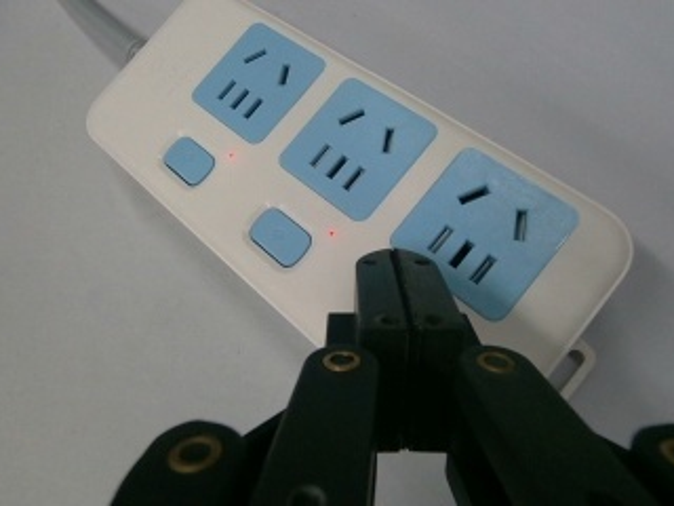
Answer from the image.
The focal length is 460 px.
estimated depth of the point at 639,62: 0.141 m
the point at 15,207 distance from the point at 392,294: 0.190 m
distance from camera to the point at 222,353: 0.152 m
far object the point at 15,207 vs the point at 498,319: The point at 15,207
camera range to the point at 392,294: 0.081 m
